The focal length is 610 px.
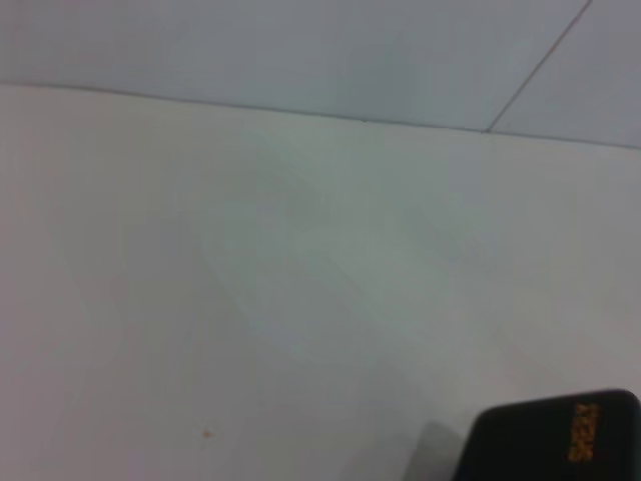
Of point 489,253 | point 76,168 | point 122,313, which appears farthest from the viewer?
point 489,253

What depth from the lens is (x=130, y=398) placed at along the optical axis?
0.725 ft

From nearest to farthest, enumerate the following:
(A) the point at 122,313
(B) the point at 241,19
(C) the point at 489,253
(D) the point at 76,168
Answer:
(A) the point at 122,313, (D) the point at 76,168, (B) the point at 241,19, (C) the point at 489,253

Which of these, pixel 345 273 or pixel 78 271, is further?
pixel 345 273

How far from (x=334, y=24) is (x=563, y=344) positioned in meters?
0.23

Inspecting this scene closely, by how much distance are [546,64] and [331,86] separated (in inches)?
7.51

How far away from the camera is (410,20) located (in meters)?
0.37

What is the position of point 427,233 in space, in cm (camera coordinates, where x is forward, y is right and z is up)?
(37.5, 7.0, 0.6)

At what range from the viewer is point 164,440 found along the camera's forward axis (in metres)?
0.22

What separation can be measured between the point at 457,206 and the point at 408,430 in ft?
0.62

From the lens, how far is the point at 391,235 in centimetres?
35.7

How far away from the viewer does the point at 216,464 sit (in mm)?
219

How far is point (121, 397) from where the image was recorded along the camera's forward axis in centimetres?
22.0

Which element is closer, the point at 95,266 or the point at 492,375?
the point at 95,266

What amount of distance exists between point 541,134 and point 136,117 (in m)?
0.38

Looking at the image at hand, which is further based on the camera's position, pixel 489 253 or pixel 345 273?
pixel 489 253

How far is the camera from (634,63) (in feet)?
1.74

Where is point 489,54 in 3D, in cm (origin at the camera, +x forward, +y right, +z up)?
(43.3, 12.3, 13.3)

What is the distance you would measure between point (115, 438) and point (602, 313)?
0.33 metres

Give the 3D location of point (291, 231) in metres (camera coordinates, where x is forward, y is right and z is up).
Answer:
(0.320, -0.012, 0.006)

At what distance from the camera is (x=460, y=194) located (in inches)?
16.77

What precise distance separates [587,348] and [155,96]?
29.4cm

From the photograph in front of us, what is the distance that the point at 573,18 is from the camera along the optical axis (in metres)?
0.44
